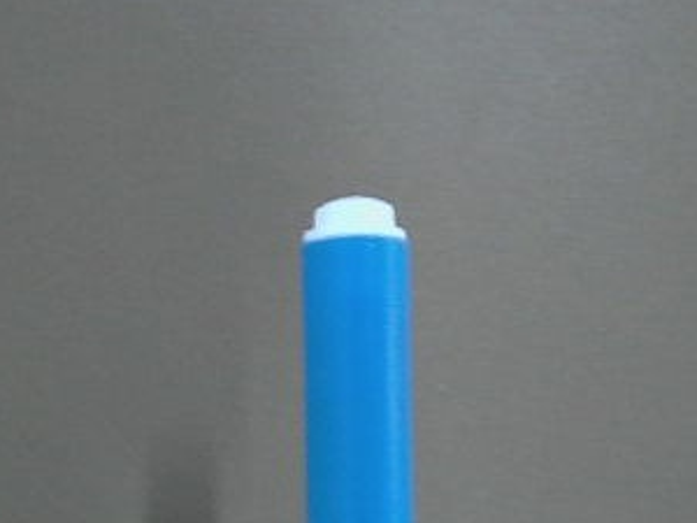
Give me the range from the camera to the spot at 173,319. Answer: Approximately 26.1cm
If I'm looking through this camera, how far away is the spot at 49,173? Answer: Approximately 26.1cm
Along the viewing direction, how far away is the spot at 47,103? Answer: Approximately 26.3cm
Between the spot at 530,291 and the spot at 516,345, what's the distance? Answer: Approximately 1.4cm
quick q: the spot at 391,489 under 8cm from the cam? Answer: No
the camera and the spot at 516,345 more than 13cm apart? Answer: Yes
